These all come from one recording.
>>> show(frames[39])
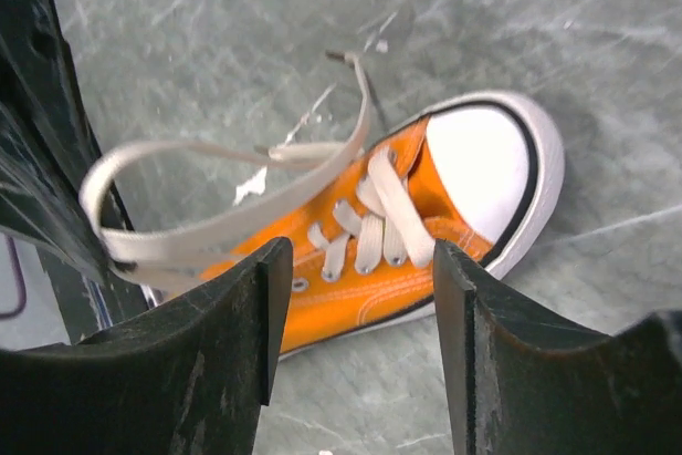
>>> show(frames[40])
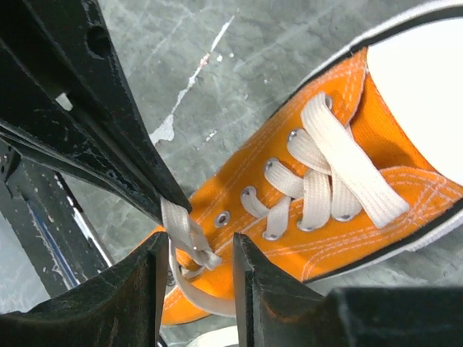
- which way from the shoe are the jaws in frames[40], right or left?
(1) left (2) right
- 1
